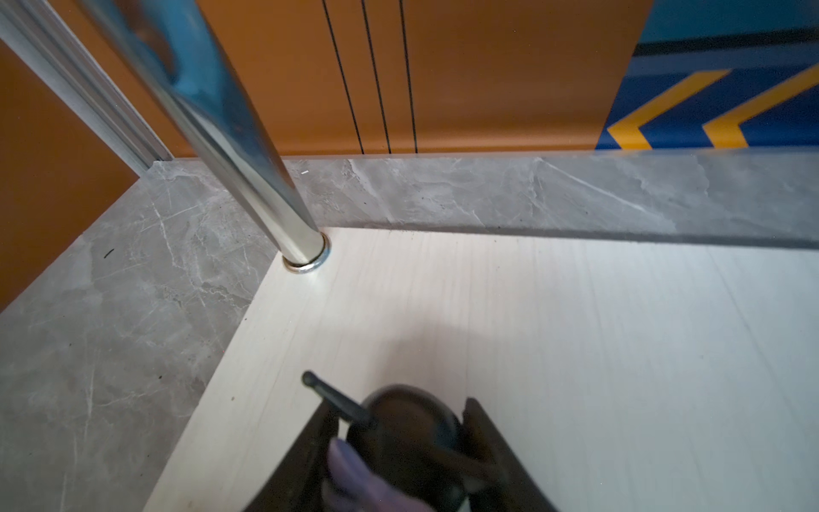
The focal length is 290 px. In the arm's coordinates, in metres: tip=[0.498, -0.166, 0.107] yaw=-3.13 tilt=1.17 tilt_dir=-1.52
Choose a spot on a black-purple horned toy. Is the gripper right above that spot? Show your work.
Black-purple horned toy: at (408, 425)
Going straight down, the gripper lands at: (401, 413)
Gap right in the image ≈ 0.004 m
Gap up in the image ≈ -0.007 m
Image right, in the arm's axes = (cos(yaw), sin(yaw)) = (cos(-3.13), sin(-3.13)) = (-1.000, -0.012)
Image up, in the arm's axes = (-sin(yaw), cos(yaw)) = (0.012, -1.000)
Move = gap right × image right + gap up × image up = 0.004 × (-1.000, -0.012) + (-0.007) × (0.012, -1.000) = (-0.004, 0.007) m
Goal = tip + move = (0.498, -0.166) + (-0.004, 0.007) = (0.494, -0.159) m
Distance to move = √((-0.004)² + 0.007²) = 0.008 m
Lined up (within 0.02 m)? 0.008 < 0.02, so yes
